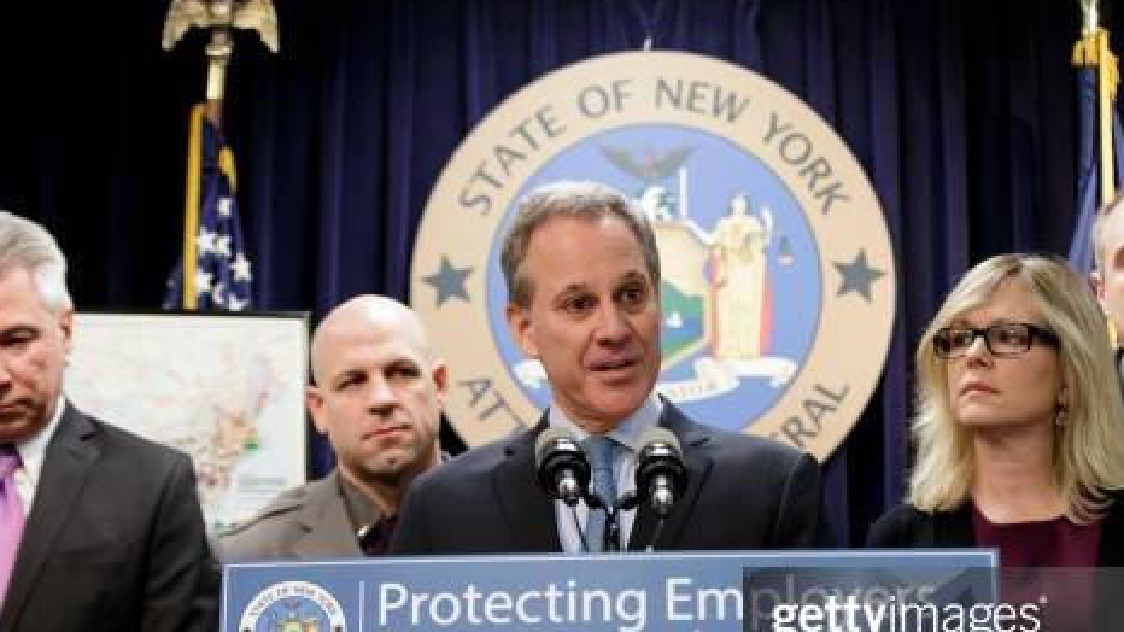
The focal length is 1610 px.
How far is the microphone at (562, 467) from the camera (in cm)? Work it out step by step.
Opposite edges: (566, 429), (566, 504)
Physical span across the view ≈ 7.3 cm
Span in pixels = 504 - 429 = 75 px
Depth = focal length * physical span / span in pixels = 1610 * 7.3 / 75 = 156.7 cm
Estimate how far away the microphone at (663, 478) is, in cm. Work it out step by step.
Opposite edges: (660, 427), (660, 517)
Physical span across the view ≈ 8.7 cm
Span in pixels = 517 - 427 = 90 px
Depth = focal length * physical span / span in pixels = 1610 * 8.7 / 90 = 155.6 cm
